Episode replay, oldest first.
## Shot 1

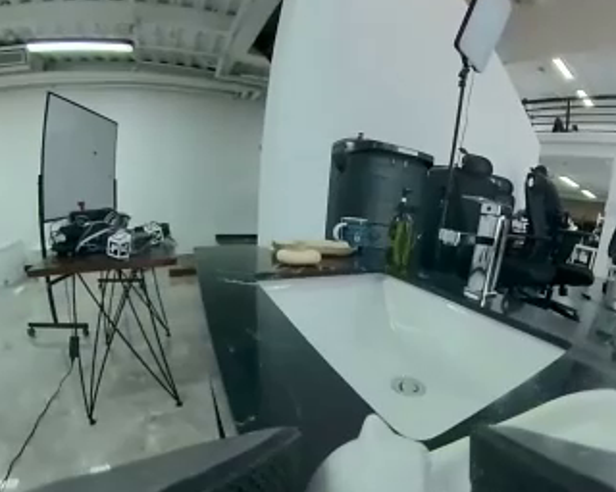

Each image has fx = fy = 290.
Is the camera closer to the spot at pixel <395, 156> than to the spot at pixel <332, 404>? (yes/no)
no
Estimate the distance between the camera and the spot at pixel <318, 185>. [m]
roughly 1.32m
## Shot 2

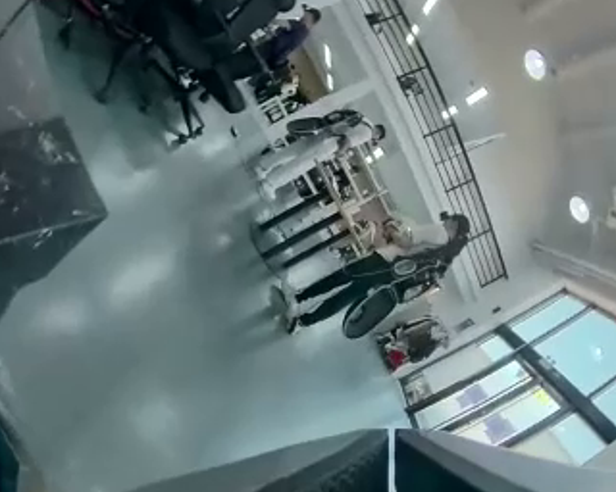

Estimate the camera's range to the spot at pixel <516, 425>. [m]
roughly 3.66m
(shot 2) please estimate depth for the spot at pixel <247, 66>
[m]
roughly 1.98m
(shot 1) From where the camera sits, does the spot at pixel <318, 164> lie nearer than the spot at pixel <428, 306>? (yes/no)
no
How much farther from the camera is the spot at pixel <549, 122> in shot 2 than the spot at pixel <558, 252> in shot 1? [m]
3.46m
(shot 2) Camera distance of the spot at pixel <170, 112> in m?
roughly 2.09m
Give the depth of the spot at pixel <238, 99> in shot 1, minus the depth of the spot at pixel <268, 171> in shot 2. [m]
0.83m
